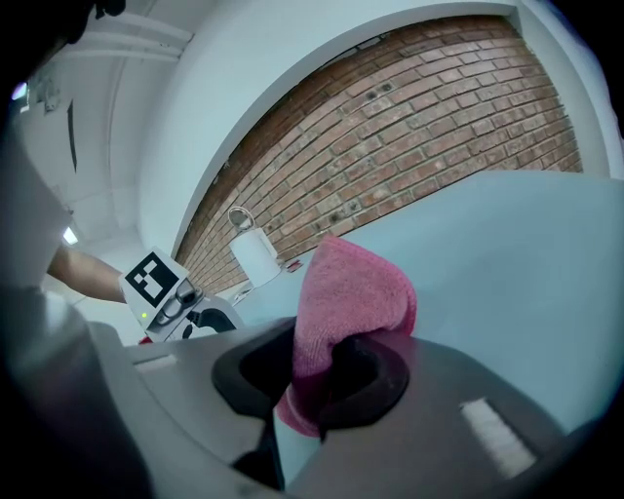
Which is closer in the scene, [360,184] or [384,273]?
[384,273]

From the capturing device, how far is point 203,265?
4.159 ft

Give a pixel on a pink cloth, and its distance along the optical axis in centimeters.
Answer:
(352, 291), 8.7 centimeters

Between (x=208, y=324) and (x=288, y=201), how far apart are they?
589mm

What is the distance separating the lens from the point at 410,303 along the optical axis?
0.09 metres

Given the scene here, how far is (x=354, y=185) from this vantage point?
0.54 m

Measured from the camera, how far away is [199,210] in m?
0.99

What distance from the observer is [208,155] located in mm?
595

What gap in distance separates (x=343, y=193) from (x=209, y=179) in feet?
2.58

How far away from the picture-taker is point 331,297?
88mm

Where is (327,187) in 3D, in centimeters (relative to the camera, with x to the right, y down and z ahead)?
(5.2, -24.0, 58.1)

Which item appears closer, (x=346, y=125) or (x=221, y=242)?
(x=346, y=125)

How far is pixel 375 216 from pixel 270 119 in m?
0.66

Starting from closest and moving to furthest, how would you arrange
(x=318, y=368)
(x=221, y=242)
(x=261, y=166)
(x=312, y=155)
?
(x=318, y=368) → (x=312, y=155) → (x=261, y=166) → (x=221, y=242)

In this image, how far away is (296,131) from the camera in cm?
53.7

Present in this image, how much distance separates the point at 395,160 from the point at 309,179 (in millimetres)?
346

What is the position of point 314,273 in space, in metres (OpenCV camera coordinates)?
(0.000, 0.020, 0.104)

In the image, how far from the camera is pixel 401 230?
12.39 inches
